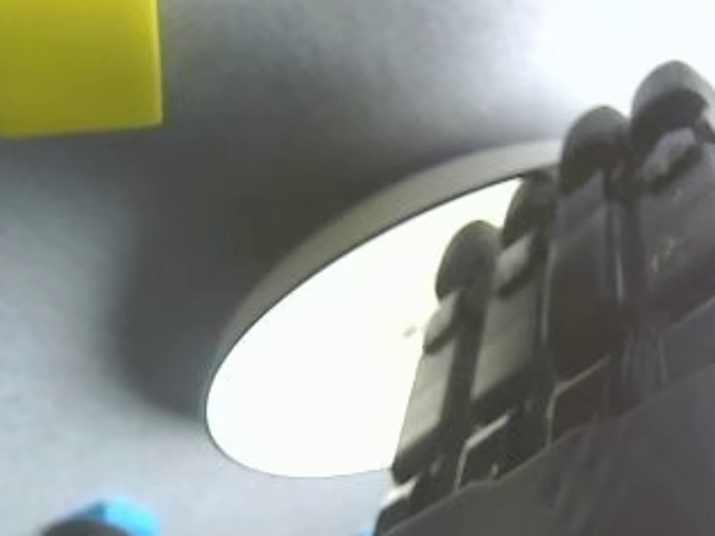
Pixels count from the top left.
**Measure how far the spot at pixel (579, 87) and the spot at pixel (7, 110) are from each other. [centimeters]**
Somewhere around 14.6 centimeters.

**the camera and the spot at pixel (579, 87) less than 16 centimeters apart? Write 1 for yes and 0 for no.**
0

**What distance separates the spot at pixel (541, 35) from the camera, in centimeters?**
It's about 19.7 centimeters away.

